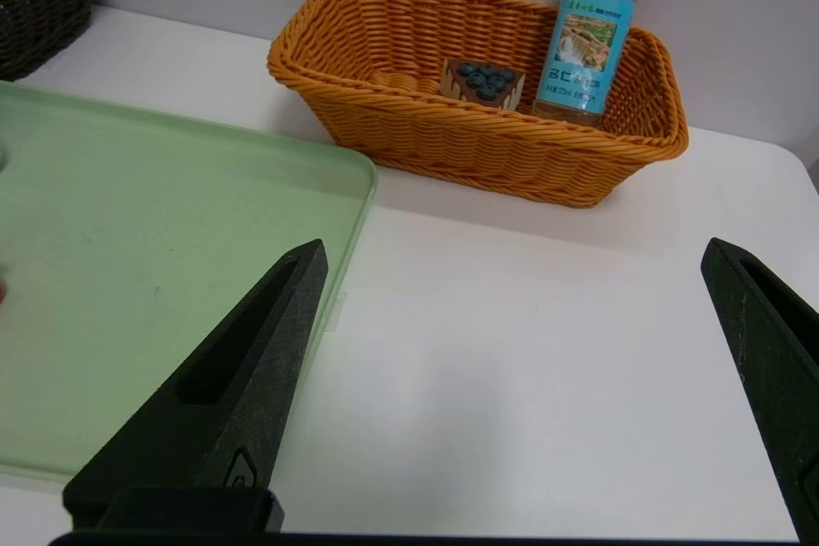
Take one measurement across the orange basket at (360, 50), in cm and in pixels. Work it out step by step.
True size: about 28.9 cm
Edge pixels: (272, 44), (687, 135)
Apparent size = sqrt((687 - 272)^2 + (135 - 44)^2) = 425 px
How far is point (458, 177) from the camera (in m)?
0.395
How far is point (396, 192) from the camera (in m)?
0.385
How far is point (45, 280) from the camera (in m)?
0.288
